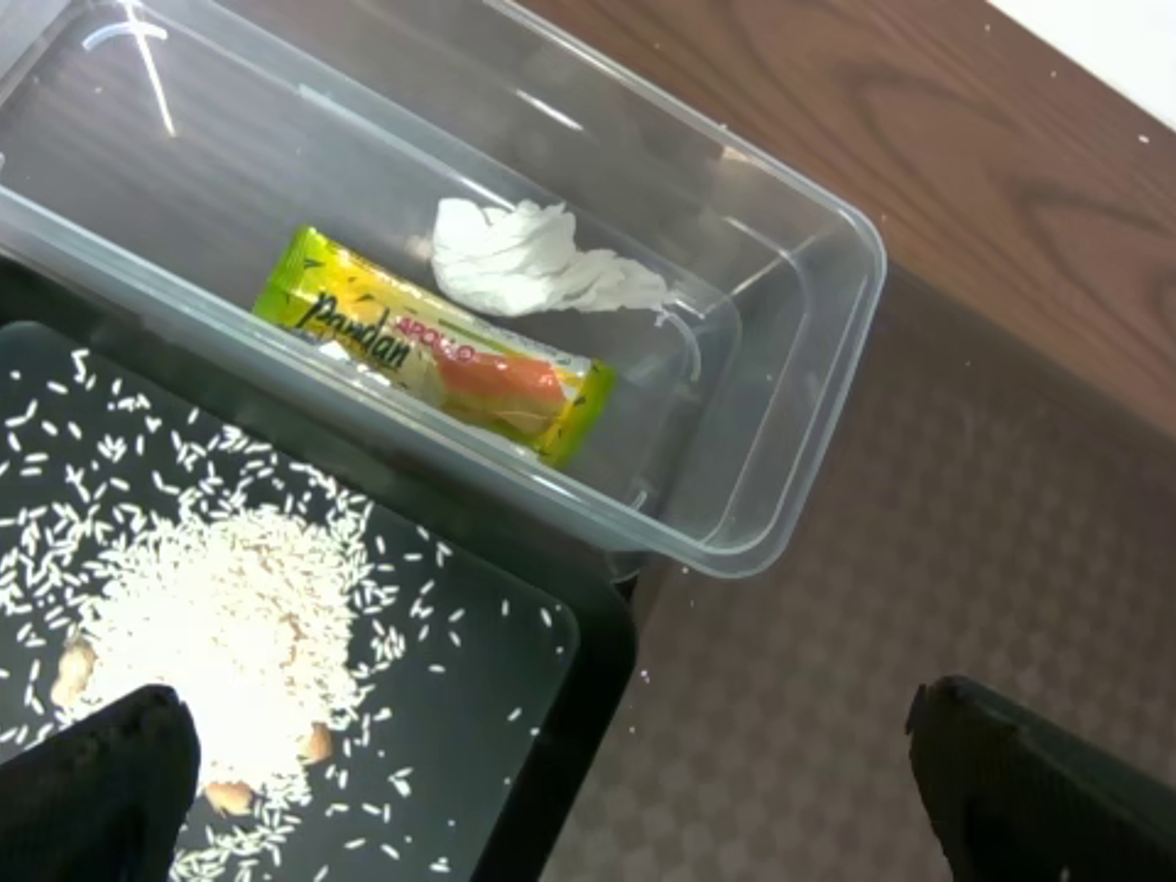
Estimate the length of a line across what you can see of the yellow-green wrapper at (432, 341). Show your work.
Physical span ≈ 13.4 cm
Edge pixels: (279, 265), (595, 423)
Apparent span = sqrt((595 - 279)^2 + (423 - 265)^2) = 353 px
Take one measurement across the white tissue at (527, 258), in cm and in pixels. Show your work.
Physical span ≈ 8.3 cm
Edge pixels: (431, 255), (637, 263)
Apparent span = sqrt((637 - 431)^2 + (263 - 255)^2) = 206 px
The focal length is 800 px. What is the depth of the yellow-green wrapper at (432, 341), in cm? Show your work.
Distance from the camera = focal length * physical span / apparent span = 800 * 13.4 / 353 = 30.4 cm
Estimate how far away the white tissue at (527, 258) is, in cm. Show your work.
Distance from the camera = focal length * physical span / apparent span = 800 * 8.3 / 206 = 32.2 cm
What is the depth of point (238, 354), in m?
0.271
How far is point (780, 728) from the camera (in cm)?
32.9
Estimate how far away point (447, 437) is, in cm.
22.4
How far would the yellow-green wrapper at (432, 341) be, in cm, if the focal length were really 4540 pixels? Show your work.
Distance from the camera = focal length * physical span / apparent span = 4540 * 13.4 / 353 = 172.3 cm
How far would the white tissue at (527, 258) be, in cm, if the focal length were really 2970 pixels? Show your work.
Distance from the camera = focal length * physical span / apparent span = 2970 * 8.3 / 206 = 119.7 cm
